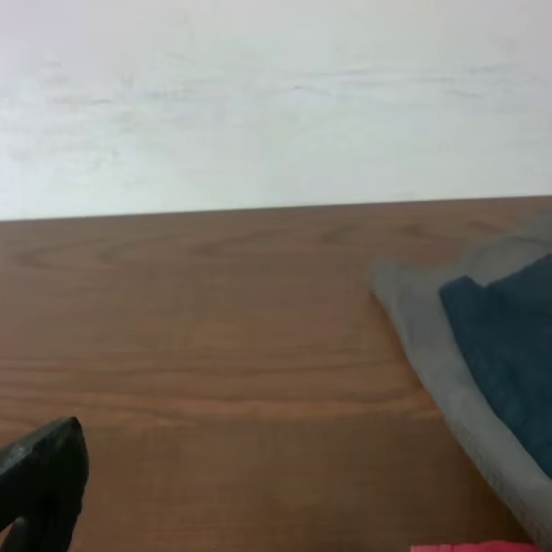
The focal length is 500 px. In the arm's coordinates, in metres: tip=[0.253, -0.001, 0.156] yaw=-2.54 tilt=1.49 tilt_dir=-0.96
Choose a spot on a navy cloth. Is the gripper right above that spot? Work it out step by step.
Navy cloth: pixel (540, 330)
Spot straight below the gripper: below the picture
Gap right in the picture: about 0.134 m
Gap up in the picture: about 0.211 m
Picture right, in the arm's axes = (cos(yaw), sin(yaw)) = (cos(-2.54), sin(-2.54)) = (-0.824, -0.566)
Picture up, in the arm's axes = (-sin(yaw), cos(yaw)) = (0.566, -0.824)
Move = gap right * picture right + gap up * picture up = 0.134 * (-0.824, -0.566) + 0.211 * (0.566, -0.824) = (0.009, -0.250) m
Target = tip + move = (0.253, -0.001) + (0.009, -0.250) = (0.262, -0.251) m
Distance to move = sqrt(0.009^2 + (-0.250)^2) = 0.250 m
Lined up (within 0.02 m)? 0.250 >= 0.02, so no
